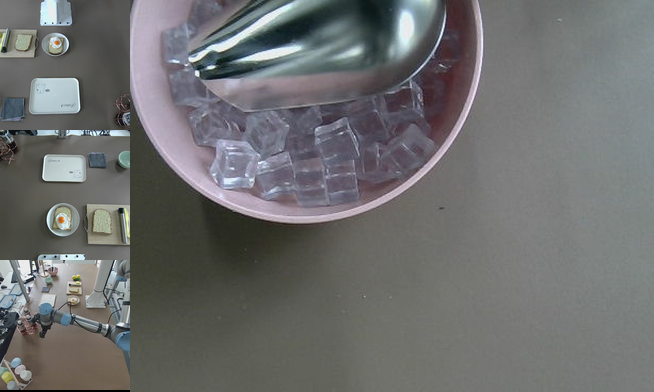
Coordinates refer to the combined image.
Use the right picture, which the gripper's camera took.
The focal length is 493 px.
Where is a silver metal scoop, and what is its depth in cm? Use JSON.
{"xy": [313, 31], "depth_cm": 25.8}
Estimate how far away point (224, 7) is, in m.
0.325
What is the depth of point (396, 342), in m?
0.350
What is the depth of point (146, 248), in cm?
36.6
